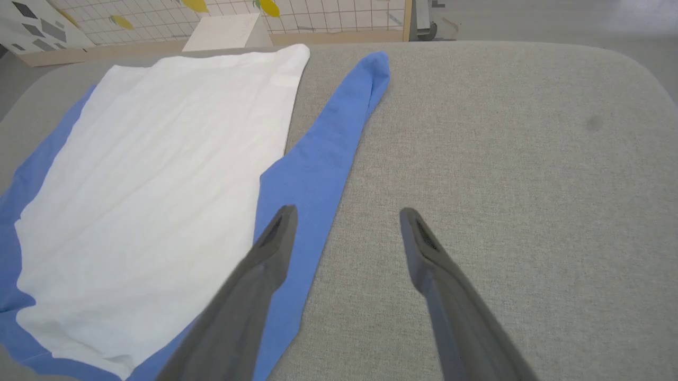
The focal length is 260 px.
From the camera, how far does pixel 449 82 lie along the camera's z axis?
30.9 cm

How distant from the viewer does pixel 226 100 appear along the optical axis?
1.126 feet

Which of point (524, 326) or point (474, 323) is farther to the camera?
point (524, 326)

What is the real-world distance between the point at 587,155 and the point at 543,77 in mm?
113

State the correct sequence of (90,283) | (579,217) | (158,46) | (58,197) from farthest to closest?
(158,46)
(58,197)
(90,283)
(579,217)

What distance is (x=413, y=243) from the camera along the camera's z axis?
90 mm

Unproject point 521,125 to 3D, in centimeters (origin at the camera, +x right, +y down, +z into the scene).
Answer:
(19.0, -6.7, 26.8)

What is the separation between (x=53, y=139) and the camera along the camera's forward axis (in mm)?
365

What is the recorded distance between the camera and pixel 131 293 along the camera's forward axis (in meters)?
0.244

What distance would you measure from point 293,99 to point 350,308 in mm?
247

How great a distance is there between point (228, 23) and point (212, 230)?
874mm

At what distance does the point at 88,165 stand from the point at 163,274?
0.210 metres

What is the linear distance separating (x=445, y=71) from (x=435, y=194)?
0.174m

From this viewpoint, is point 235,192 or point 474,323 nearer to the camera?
point 474,323

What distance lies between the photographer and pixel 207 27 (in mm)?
864

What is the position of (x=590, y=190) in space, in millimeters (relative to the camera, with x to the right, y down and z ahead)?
(229, 0, 230)

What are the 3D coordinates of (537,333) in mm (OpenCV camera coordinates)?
(147, 107, 188)

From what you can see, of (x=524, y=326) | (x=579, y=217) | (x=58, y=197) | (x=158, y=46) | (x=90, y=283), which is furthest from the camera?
(x=158, y=46)

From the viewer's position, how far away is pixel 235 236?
0.826 ft

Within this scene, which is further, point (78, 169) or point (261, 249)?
point (78, 169)

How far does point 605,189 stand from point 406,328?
221mm

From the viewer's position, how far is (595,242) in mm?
210

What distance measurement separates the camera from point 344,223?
0.796 feet
